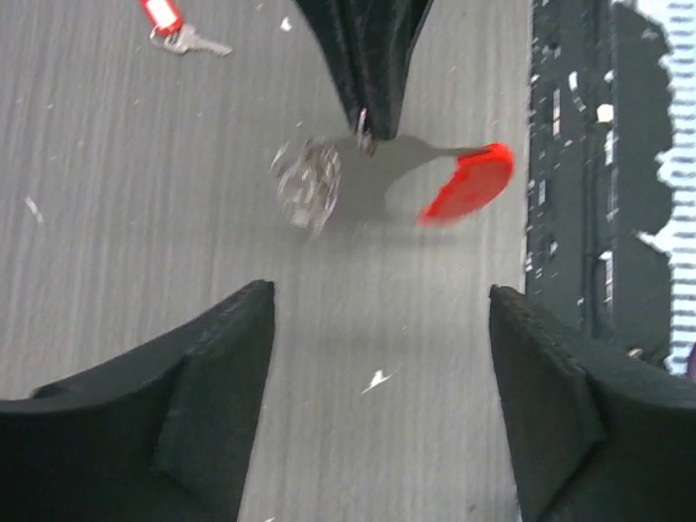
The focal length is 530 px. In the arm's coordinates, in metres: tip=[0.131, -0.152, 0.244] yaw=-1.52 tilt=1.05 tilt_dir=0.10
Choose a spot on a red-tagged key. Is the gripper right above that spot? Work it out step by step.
Red-tagged key: pixel (156, 0)
Spot straight below the gripper: (409, 312)
Offset right in the image: about -0.202 m
Offset up in the image: about 0.248 m
Image right, in the arm's axes = (cos(yaw), sin(yaw)) = (cos(-1.52), sin(-1.52)) = (0.051, -0.999)
Image up, in the arm's axes = (-sin(yaw), cos(yaw)) = (0.999, 0.051)
Move = offset right * image right + offset up * image up = -0.202 * (0.051, -0.999) + 0.248 * (0.999, 0.051) = (0.237, 0.214) m
New position = tip + move = (0.131, -0.152) + (0.237, 0.214) = (0.368, 0.062) m
Distance to move = sqrt(0.237^2 + 0.214^2) = 0.319 m
Lined up (within 0.02 m)? 0.319 >= 0.02, so no
